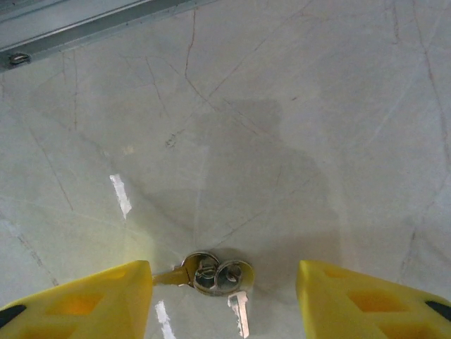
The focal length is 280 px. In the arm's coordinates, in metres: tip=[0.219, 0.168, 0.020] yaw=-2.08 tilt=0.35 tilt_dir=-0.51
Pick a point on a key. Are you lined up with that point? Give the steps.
Key: at (210, 275)
Spot straight below the gripper: (223, 270)
Error right in the image ~ -0.004 m
Error up in the image ~ -0.002 m
Image right, in the arm's axes = (cos(yaw), sin(yaw)) = (cos(-2.08), sin(-2.08)) = (-0.487, -0.873)
Image up, in the arm's axes = (-sin(yaw), cos(yaw)) = (0.873, -0.487)
Move = error right * image right + error up * image up = -0.004 * (-0.487, -0.873) + (-0.002) * (0.873, -0.487) = (0.000, 0.004) m
New position = tip + move = (0.219, 0.168) + (0.000, 0.004) = (0.219, 0.172) m
Length of the move = sqrt(0.000**2 + 0.004**2) = 0.004 m
Lined up (within 0.02 m)? 0.004 < 0.02, so yes
